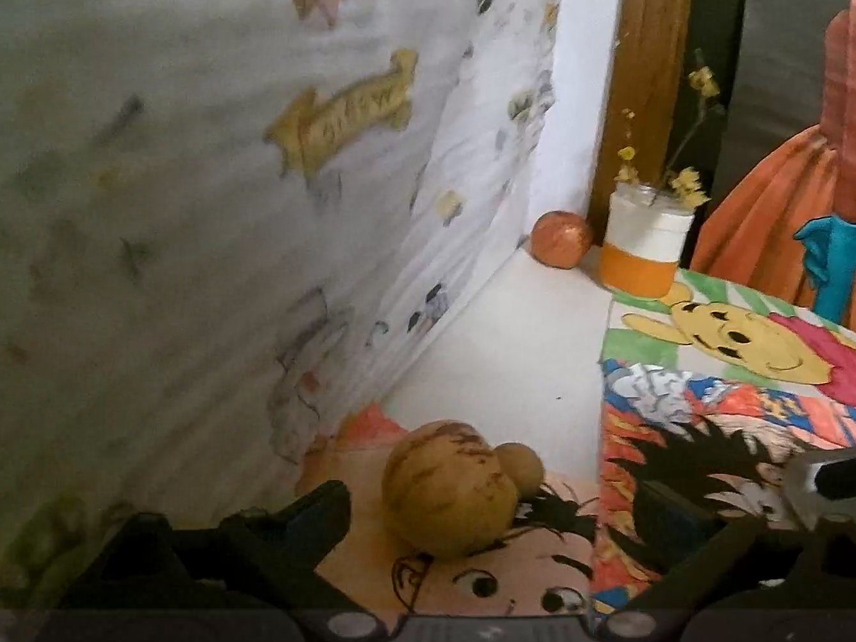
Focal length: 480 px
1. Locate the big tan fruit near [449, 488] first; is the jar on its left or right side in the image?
Right.
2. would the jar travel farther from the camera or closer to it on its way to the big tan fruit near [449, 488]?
Closer.
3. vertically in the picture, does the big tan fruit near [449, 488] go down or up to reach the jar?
Up.
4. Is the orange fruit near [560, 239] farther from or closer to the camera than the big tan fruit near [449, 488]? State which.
Farther.
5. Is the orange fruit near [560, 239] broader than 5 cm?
Yes.
